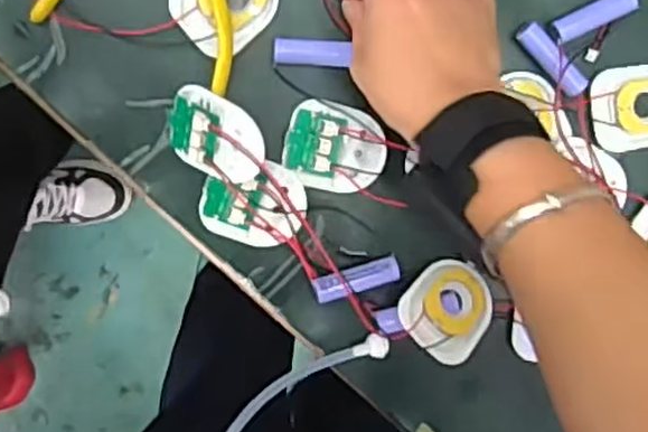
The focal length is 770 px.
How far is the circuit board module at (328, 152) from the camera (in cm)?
44.1
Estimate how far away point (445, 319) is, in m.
0.441
